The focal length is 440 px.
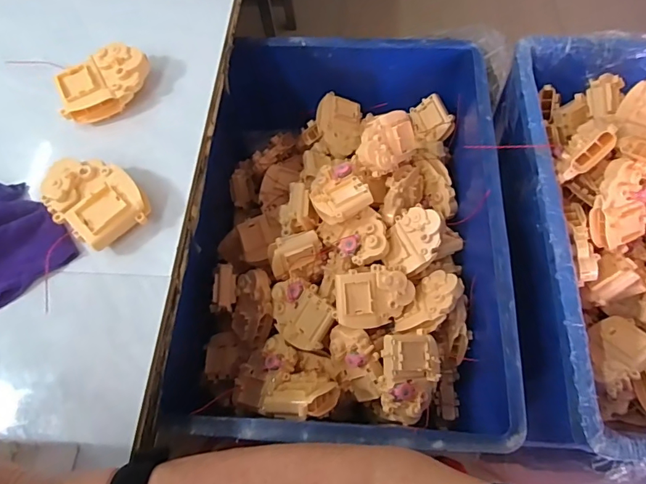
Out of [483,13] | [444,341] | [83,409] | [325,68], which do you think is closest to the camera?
[83,409]

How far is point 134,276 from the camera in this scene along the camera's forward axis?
0.42 metres

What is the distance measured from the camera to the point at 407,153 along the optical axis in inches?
23.73

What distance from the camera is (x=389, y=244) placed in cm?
56.6

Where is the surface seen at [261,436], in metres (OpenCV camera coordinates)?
(-0.057, 0.181, 0.412)

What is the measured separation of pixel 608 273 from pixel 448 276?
0.18m

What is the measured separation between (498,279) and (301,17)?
1.41 metres

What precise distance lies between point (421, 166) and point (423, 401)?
321mm

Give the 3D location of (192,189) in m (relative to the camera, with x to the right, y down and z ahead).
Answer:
(-0.132, -0.054, 0.456)

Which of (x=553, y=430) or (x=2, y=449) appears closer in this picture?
(x=2, y=449)

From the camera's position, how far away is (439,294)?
1.734ft

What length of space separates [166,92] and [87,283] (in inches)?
8.98

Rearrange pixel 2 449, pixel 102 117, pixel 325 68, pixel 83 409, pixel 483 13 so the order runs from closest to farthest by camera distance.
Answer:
1. pixel 2 449
2. pixel 83 409
3. pixel 102 117
4. pixel 325 68
5. pixel 483 13

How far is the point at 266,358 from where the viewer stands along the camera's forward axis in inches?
21.26

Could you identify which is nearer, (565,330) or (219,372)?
(565,330)

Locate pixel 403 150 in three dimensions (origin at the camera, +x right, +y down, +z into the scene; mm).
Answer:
(111, -125, 595)

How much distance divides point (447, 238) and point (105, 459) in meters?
0.43

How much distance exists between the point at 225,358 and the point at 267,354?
0.316 feet

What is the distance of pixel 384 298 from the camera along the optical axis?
531mm

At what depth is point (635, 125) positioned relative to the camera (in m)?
0.52

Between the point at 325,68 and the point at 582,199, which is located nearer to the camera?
the point at 582,199

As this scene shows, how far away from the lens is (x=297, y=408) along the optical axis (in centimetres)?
46.2

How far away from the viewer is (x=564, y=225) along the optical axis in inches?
19.04
